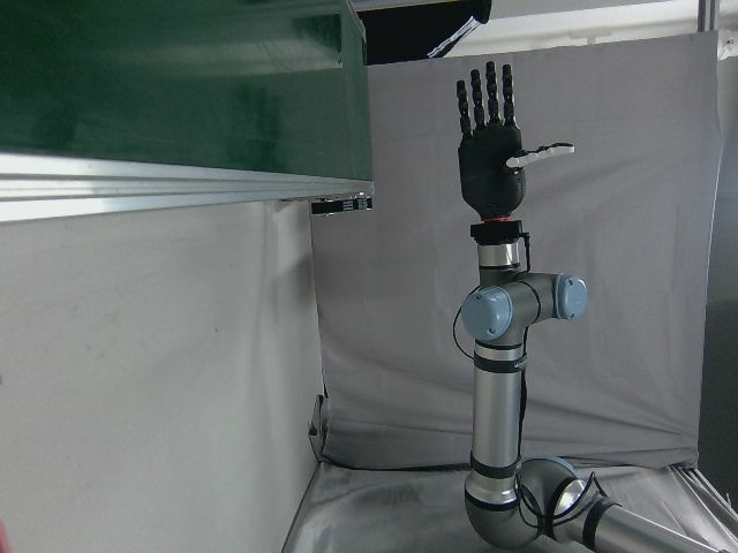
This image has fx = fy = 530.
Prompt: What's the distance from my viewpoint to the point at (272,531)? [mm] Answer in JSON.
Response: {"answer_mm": 941}

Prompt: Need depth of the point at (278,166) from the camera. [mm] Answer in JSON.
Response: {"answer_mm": 402}

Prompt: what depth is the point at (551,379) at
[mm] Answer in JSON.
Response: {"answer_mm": 1308}

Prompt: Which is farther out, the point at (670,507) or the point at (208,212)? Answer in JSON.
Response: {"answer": "point at (670,507)"}

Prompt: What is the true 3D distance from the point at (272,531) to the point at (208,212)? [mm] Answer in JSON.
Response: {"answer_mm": 581}

